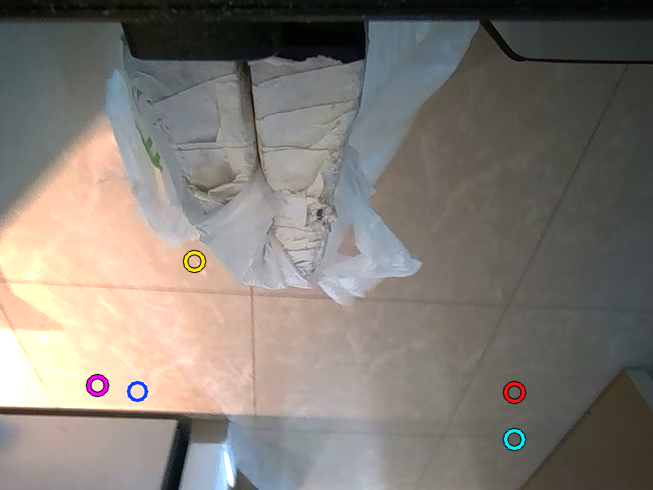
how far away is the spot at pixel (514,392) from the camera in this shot That's 1.32 meters.
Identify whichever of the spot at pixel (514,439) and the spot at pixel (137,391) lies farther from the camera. That would be the spot at pixel (514,439).
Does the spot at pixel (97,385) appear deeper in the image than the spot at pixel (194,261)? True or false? true
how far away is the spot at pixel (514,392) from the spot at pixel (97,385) I get 1.23 meters.
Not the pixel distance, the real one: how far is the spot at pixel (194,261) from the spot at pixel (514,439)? I'd say 1.23 meters.
